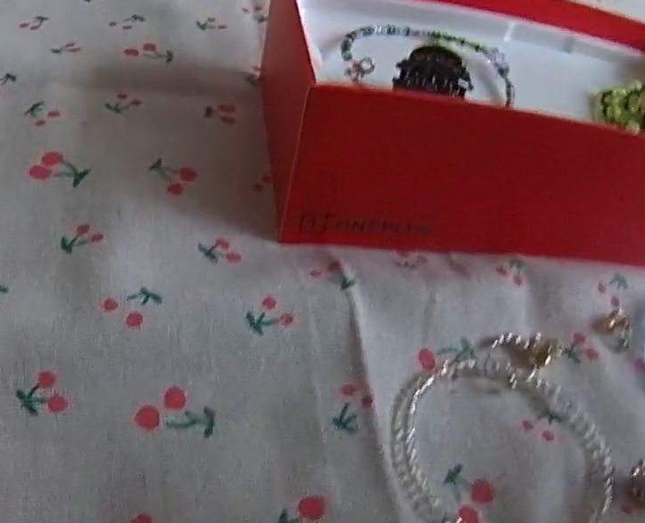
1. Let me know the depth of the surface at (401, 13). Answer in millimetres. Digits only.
229
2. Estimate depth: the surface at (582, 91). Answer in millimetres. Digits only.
230
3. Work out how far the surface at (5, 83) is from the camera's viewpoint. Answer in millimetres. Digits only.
214
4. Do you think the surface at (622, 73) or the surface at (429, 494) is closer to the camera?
surface at (429, 494)
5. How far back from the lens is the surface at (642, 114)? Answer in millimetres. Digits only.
225
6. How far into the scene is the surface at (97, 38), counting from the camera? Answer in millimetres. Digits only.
241
